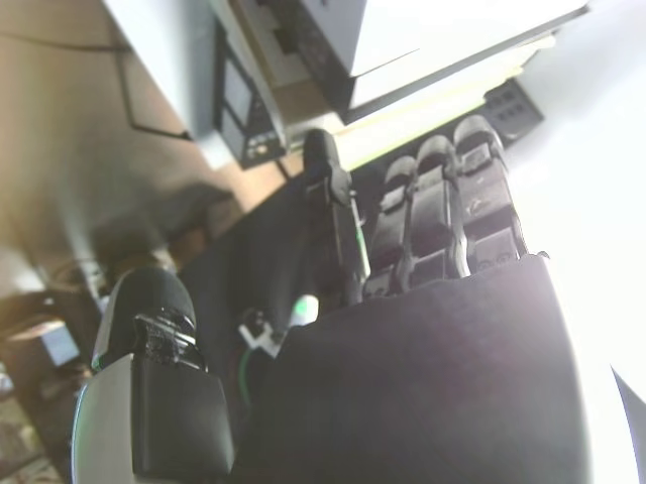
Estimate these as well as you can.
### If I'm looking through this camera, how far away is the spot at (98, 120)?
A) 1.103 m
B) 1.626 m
A)

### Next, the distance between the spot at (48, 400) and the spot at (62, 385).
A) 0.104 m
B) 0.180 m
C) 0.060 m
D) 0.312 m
A)

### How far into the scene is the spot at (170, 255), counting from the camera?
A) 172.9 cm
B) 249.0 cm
B)

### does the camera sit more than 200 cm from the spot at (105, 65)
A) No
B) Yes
A)

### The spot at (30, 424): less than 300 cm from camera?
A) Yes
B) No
A)

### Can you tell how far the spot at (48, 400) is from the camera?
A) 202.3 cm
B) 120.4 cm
A)

